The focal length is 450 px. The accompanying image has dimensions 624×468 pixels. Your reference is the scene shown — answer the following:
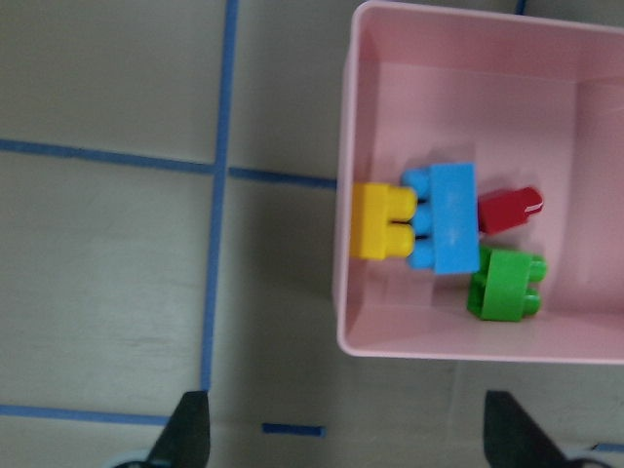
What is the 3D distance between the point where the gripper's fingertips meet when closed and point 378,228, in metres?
0.23

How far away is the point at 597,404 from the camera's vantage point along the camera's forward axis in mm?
474

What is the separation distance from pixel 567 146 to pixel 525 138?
4.4 cm

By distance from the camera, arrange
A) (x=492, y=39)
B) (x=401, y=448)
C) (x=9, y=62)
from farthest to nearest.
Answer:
(x=401, y=448)
(x=9, y=62)
(x=492, y=39)

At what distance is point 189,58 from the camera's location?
0.39m

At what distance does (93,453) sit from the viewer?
439 mm

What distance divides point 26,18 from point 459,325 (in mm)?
448

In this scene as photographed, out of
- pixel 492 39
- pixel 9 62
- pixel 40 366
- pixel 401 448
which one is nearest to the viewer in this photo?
pixel 492 39

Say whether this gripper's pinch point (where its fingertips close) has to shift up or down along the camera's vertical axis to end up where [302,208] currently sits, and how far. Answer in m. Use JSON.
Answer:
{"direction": "up", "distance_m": 0.083}

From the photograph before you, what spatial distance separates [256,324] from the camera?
0.43 m

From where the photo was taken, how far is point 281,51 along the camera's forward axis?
398 millimetres

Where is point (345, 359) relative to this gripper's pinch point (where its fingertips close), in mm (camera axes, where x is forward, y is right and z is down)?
(285, 18, 64)

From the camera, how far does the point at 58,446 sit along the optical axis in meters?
0.44

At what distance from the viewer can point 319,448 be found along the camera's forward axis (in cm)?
45.6

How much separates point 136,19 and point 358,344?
1.070 ft

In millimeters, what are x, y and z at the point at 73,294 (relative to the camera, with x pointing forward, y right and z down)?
(416, -222, 54)

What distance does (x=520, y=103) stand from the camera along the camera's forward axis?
41.9cm

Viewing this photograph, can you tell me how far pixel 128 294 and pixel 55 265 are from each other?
0.07 metres

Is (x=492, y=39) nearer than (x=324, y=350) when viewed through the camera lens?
Yes

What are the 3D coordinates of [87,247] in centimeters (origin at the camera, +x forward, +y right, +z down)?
(41.1, -20.6, 1.0)

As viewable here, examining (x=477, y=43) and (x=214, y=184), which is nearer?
(x=477, y=43)

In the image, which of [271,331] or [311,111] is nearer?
[311,111]

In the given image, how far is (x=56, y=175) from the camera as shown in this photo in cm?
40.0

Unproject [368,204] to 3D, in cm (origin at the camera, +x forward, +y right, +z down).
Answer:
(37.3, 4.4, -2.6)

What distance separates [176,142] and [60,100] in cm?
10.4

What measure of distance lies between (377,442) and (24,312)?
36.2cm

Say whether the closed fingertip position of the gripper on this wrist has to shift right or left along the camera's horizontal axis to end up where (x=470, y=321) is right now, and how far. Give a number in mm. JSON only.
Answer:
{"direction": "right", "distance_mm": 125}
